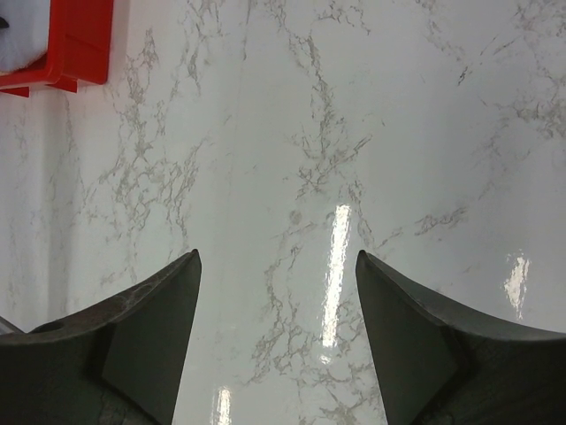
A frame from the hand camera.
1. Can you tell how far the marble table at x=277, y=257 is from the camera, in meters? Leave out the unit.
0.332
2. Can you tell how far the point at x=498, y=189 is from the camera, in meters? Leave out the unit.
0.239
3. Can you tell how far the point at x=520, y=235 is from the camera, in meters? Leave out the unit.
0.233
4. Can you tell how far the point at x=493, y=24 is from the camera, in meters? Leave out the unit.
0.239
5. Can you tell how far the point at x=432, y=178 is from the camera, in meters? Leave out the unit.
0.261
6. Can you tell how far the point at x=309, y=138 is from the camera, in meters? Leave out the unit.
0.313
